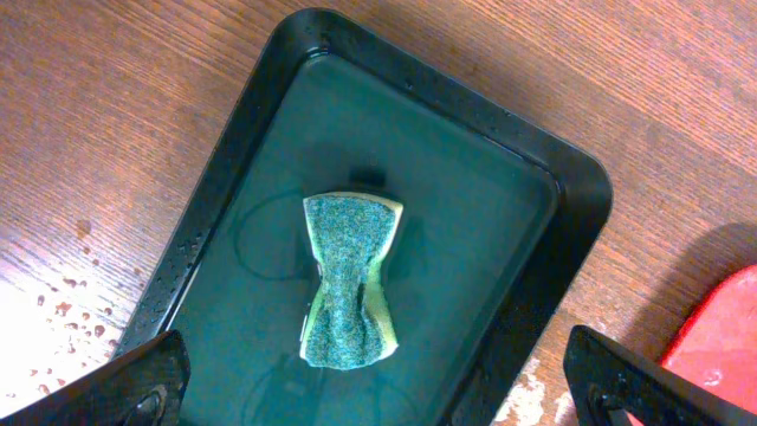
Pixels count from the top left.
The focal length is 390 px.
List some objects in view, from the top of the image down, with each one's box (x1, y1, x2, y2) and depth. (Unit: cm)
black tray: [116, 9, 612, 425], 23.3 cm
green sponge: [300, 192, 402, 370], 20.6 cm
red plate: [660, 265, 757, 413], 24.7 cm

